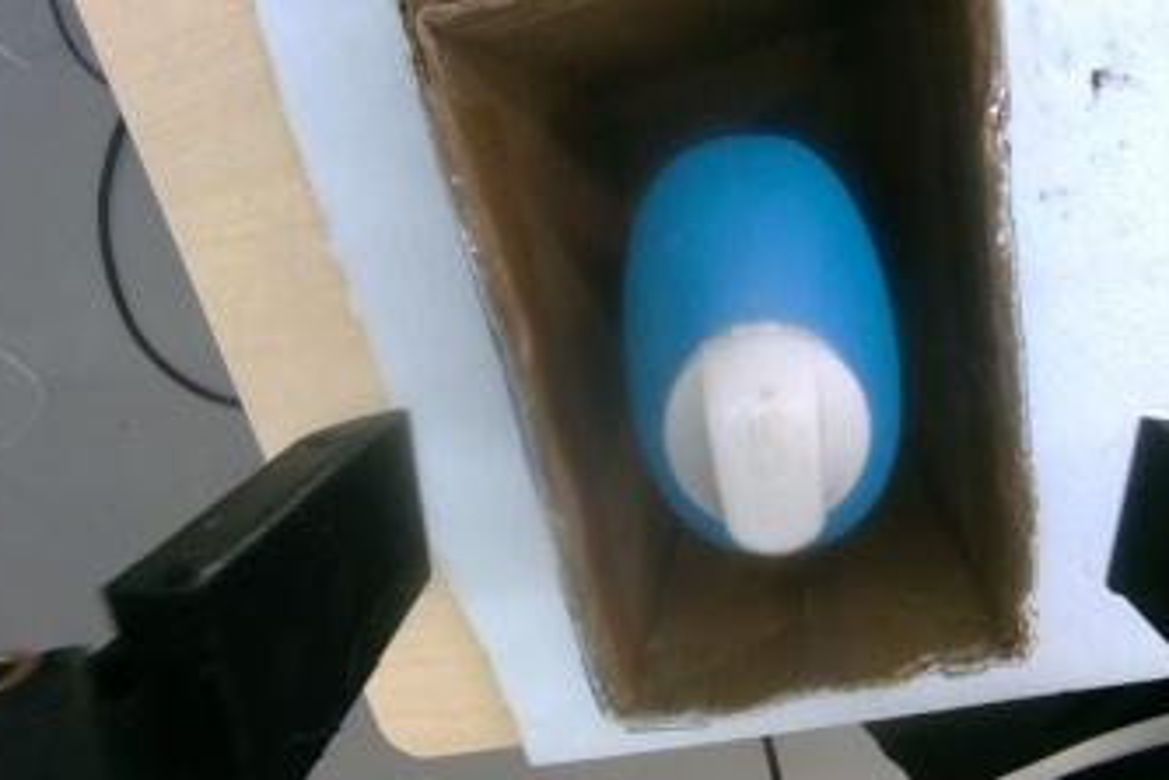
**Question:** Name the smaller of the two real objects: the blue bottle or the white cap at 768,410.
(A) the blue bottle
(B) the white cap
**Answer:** B

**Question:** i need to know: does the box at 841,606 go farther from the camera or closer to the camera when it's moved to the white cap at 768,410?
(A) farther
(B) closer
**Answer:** B

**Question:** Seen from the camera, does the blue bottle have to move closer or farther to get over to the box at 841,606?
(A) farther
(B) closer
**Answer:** A

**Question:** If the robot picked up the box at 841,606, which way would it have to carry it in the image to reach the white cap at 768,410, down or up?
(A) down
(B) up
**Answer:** B

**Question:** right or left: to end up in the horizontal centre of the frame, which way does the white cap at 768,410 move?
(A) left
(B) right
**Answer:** A

